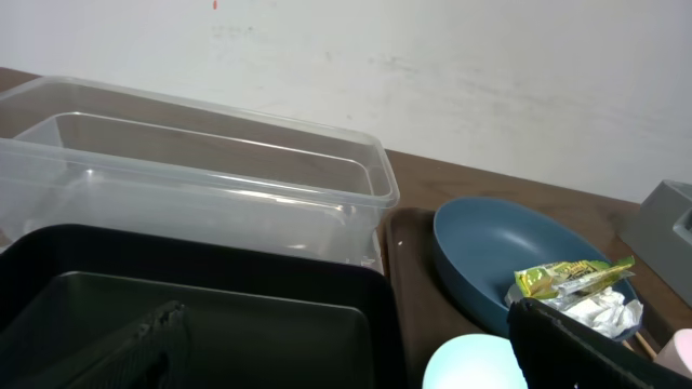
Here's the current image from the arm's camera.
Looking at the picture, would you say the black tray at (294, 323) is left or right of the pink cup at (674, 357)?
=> left
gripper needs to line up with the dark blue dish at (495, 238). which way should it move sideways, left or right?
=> right
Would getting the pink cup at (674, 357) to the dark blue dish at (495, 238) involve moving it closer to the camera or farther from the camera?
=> farther
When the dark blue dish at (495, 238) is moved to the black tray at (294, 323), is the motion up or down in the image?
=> down
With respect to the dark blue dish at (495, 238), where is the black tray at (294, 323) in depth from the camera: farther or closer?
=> closer
